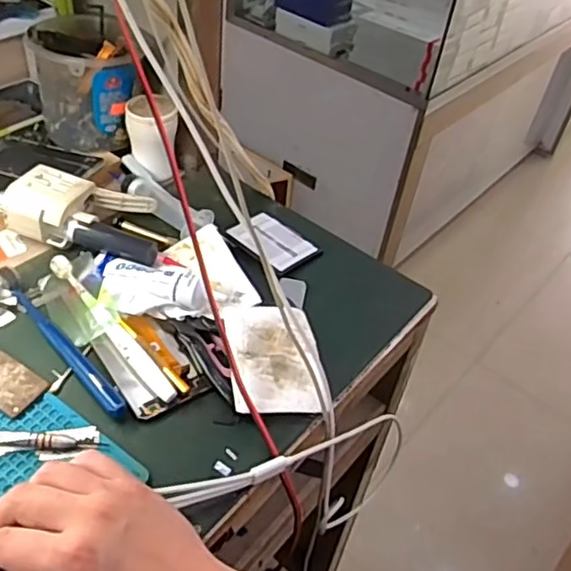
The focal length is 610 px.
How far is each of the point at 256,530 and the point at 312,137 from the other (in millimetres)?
1023

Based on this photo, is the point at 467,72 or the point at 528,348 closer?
the point at 467,72

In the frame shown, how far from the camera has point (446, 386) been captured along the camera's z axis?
156.1 cm

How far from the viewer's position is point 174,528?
0.381 m

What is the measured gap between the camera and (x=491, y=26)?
122.3cm

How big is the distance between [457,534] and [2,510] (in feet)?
4.011

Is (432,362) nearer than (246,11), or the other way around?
(246,11)

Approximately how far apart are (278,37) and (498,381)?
0.956 meters

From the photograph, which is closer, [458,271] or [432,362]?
[432,362]

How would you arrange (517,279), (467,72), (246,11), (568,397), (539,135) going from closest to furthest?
(467,72) < (246,11) < (568,397) < (517,279) < (539,135)

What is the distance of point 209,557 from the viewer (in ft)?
1.239

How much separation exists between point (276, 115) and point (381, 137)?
11.35 inches

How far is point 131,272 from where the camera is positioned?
0.545 m

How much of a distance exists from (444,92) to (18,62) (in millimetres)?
796

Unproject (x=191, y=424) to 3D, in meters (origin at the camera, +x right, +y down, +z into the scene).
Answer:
(-0.071, 0.104, 0.468)

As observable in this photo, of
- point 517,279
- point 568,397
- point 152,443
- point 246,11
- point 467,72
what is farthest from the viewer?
point 517,279

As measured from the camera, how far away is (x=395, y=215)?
54.39 inches

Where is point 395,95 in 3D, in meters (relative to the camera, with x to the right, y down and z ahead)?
(0.223, -0.385, 1.221)

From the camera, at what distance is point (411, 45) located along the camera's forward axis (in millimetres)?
1474

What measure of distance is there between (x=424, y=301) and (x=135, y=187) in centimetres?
31.6

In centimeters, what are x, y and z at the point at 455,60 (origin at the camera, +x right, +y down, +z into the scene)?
(32.8, -43.6, 116.2)

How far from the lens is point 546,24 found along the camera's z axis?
4.792 feet

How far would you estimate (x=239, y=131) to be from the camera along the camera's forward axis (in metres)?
1.510
